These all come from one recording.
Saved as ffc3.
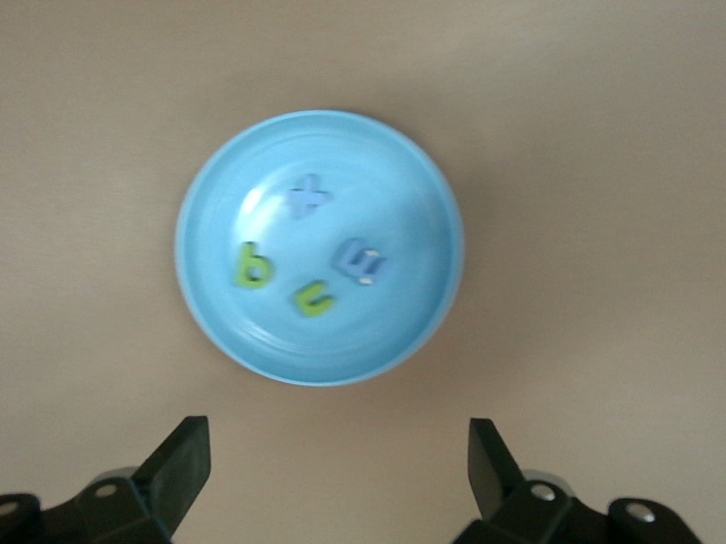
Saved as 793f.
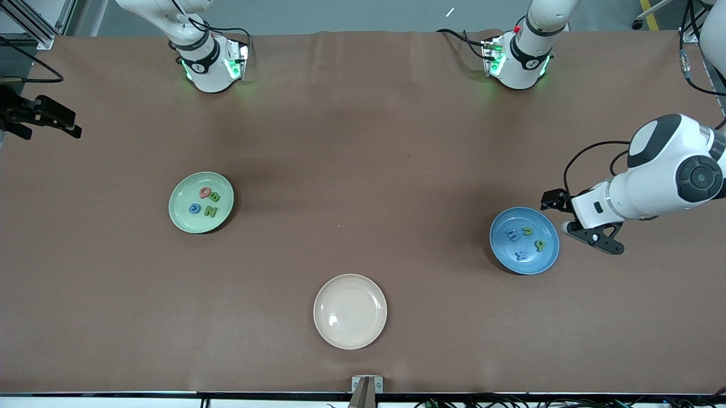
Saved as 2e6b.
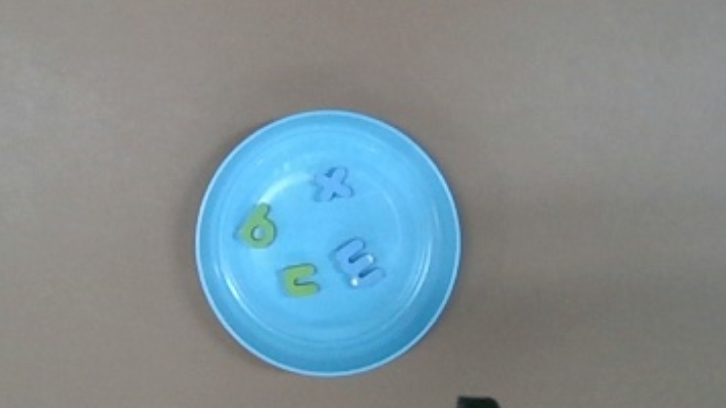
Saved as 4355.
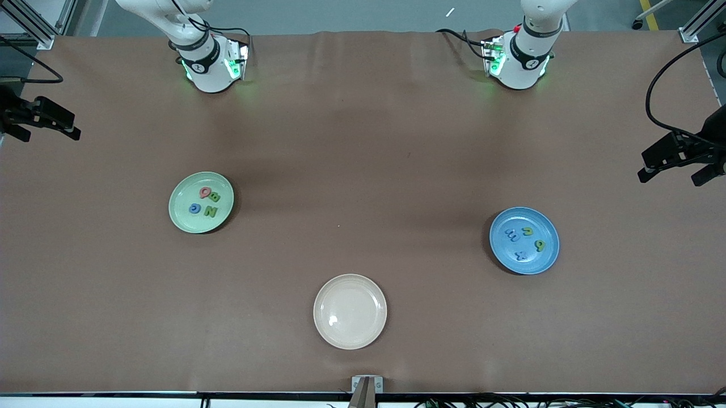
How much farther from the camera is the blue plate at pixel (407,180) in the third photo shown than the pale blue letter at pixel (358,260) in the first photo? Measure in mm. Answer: 278 millimetres
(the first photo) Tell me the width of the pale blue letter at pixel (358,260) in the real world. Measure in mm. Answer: 25 millimetres
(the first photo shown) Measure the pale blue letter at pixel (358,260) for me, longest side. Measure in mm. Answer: 39 millimetres
